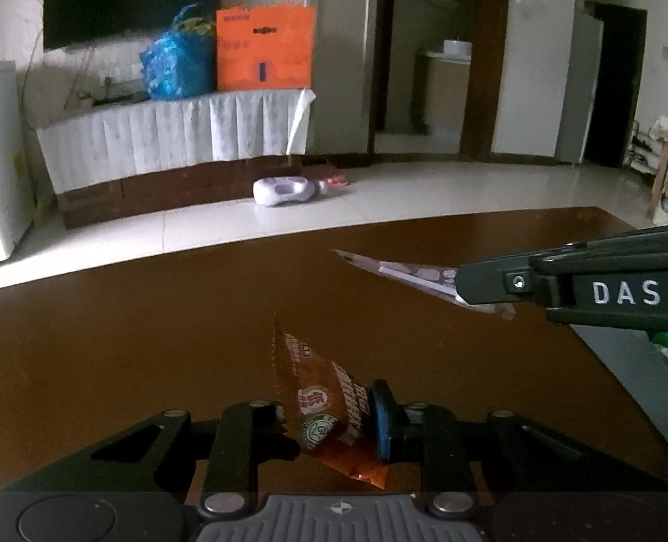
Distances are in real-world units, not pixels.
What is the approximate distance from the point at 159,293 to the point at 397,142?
2.972 meters

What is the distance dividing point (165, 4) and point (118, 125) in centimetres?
70.2

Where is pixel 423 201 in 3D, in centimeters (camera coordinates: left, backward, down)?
(-43.4, -185.3, -34.3)

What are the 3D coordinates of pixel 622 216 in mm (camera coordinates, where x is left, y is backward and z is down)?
(-1956, -2091, -405)

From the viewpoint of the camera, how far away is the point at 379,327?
0.278 metres

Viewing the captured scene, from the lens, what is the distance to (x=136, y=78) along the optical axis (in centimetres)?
164.3

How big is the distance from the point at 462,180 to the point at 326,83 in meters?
0.993

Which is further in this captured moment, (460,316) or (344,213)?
(344,213)

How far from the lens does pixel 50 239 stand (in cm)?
142.4

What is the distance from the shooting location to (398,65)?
3.345 meters

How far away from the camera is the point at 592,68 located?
2.698 m

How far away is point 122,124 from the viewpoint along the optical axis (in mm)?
1378

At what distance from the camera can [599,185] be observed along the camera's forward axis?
2.677 metres

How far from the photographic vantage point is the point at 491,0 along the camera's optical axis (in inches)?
85.02

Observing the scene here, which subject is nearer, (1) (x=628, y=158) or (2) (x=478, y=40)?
(2) (x=478, y=40)

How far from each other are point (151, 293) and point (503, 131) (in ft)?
9.719
